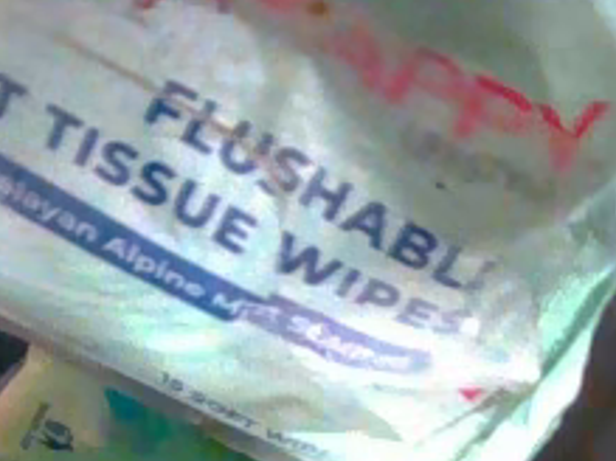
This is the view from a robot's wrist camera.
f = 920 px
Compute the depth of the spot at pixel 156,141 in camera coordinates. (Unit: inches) 3in
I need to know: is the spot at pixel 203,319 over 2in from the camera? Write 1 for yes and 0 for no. 1
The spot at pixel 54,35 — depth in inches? 3in
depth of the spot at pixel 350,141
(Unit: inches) 3in
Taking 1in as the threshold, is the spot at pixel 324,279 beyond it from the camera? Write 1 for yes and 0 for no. 1
